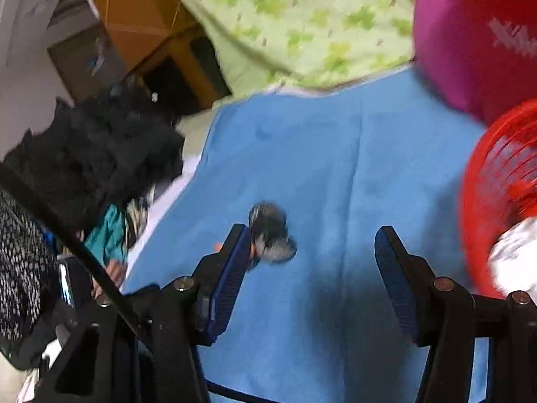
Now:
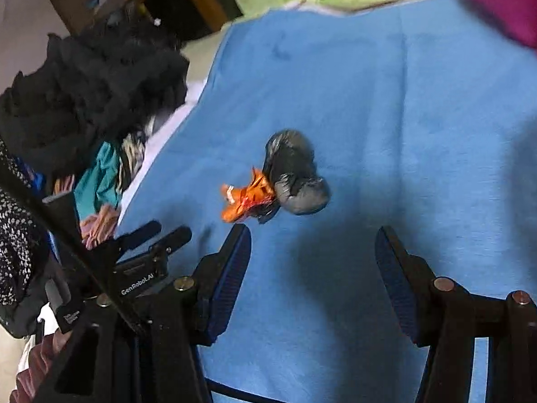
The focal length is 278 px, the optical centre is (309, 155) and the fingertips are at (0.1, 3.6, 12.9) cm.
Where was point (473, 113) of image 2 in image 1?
[409, 181]
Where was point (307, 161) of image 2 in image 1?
[279, 226]
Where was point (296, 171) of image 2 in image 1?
[271, 232]
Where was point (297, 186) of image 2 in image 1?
[271, 241]
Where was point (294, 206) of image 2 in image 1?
[270, 256]
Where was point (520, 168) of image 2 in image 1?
[440, 224]
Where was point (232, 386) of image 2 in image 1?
[231, 388]
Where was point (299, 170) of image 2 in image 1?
[273, 232]
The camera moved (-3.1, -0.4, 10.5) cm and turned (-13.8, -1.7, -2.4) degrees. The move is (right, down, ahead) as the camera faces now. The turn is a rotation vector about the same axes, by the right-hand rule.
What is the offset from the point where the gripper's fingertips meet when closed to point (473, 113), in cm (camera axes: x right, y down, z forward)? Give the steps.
Same point in image 1: (409, 181)
Lens distortion: too large to triangulate
Estimated depth ~ 26.8 cm
Right of the camera ~ 18.4 cm
Down from the camera ~ -4.7 cm
From the fingertips = (right, down, depth) - fingertips = (18.4, -4.7, 26.8) - (0.1, 3.6, 12.9) = (18.3, -8.3, 13.9) cm
Would the fingertips close on that exact spot? no
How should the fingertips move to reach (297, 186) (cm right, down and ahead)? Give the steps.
Same point in image 1: (271, 241)
Lens distortion: too large to triangulate
Estimated depth ~ 26.6 cm
Right of the camera = (x - centre x) * depth / focal length = (297 - 309) * 26.6 / 278 = -1.1 cm
Down from the camera = (y - centre y) * depth / focal length = (186 - 155) * 26.6 / 278 = 3.0 cm
From the fingertips = (right, down, depth) - fingertips = (-1.1, 3.0, 26.6) - (0.1, 3.6, 12.9) = (-1.2, -0.6, 13.7) cm
Would the fingertips close on that exact spot? no
